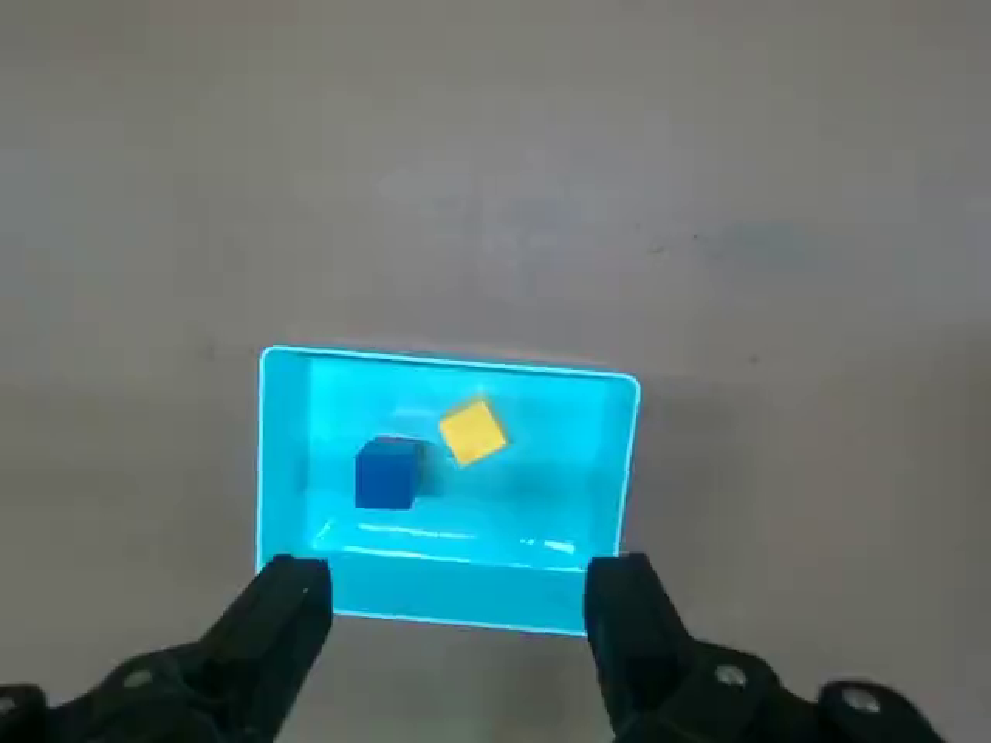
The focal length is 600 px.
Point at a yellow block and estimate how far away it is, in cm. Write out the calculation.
Pixel: (473, 432)
Endpoints: (445, 445), (499, 418)
Span in pixels = sqrt((499 - 445)**2 + (445 - 418)**2) = 60 px
Real span ~ 5.7 cm
Depth = focal length * real span / span in pixels = 600 * 5.7 / 60 = 57.0 cm
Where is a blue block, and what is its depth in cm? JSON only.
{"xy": [384, 475], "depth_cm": 51.7}
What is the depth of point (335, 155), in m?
0.570
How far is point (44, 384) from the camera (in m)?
0.613
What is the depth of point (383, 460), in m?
0.517
